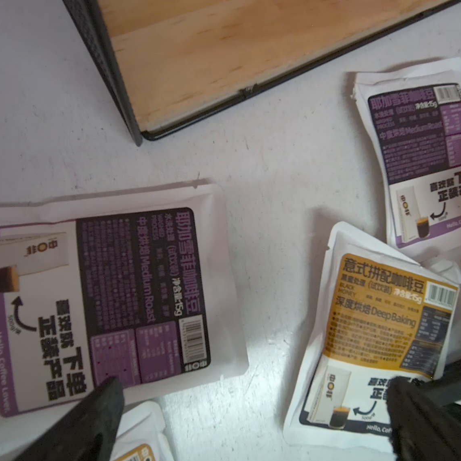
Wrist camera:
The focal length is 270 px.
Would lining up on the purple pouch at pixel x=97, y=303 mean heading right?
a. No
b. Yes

a

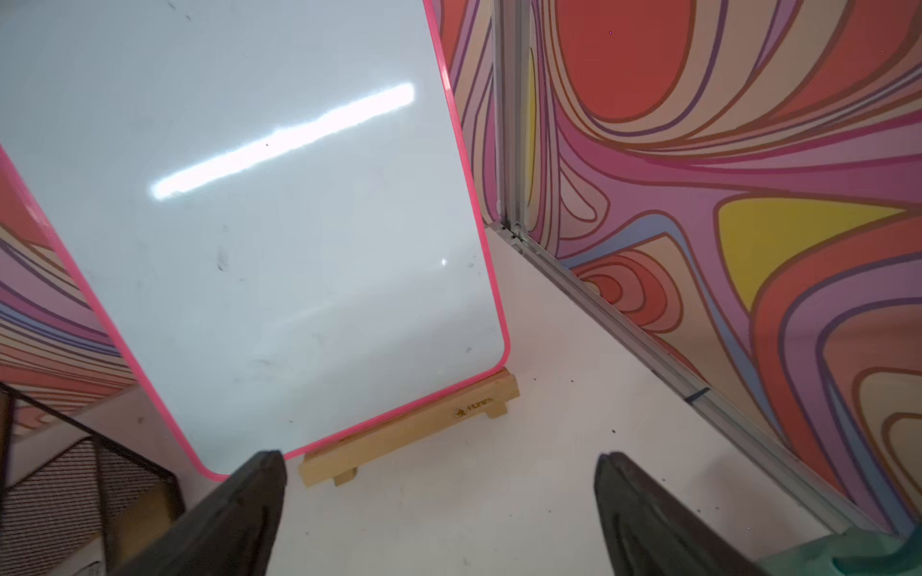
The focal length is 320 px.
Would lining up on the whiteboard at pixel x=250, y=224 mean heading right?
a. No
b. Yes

a

